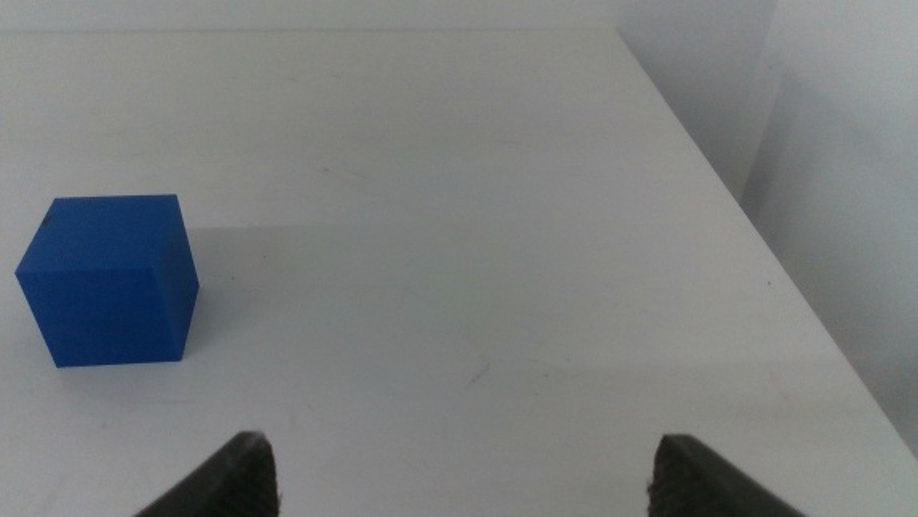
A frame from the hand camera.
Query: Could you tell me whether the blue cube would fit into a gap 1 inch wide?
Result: No
